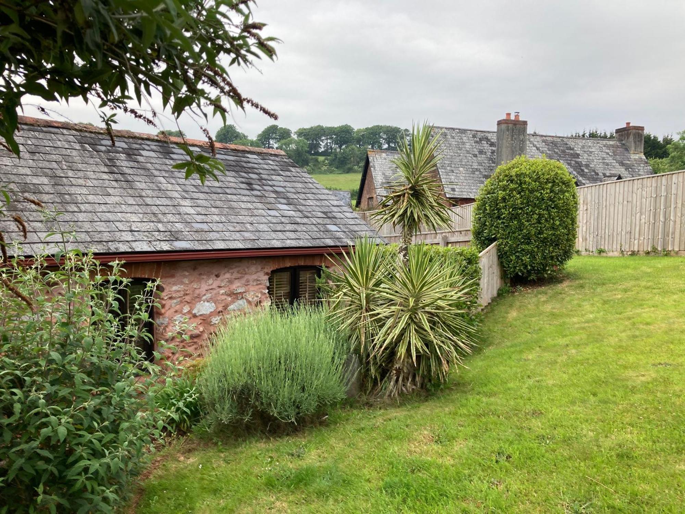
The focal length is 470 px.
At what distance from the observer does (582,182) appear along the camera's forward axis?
86.1 feet

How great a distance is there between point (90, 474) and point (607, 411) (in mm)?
5257

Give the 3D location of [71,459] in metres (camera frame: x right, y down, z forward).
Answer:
(-1.96, 1.47, 3.39)

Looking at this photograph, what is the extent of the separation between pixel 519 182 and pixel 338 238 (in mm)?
4827

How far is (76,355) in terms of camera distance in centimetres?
368

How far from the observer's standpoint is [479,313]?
32.7ft

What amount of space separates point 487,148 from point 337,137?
5009cm

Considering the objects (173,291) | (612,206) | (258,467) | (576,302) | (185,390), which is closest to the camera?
(258,467)

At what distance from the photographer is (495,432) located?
17.1ft

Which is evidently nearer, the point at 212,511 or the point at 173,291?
the point at 212,511

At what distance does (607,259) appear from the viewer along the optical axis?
43.4ft

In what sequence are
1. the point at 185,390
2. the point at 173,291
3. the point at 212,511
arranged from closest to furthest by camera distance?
the point at 212,511 < the point at 185,390 < the point at 173,291

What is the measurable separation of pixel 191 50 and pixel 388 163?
1235 inches

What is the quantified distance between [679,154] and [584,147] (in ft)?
52.3

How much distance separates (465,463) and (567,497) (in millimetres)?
983

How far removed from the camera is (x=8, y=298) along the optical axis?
386cm

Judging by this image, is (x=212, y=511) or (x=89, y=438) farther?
(x=212, y=511)

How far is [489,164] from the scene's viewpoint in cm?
2702

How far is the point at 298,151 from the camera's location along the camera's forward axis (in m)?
70.1

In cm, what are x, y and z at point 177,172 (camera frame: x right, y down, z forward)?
(-341, -174, 970)

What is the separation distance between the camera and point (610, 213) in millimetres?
13805

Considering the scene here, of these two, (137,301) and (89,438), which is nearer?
(89,438)

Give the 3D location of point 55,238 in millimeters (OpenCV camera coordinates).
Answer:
(-4161, -270, 6781)
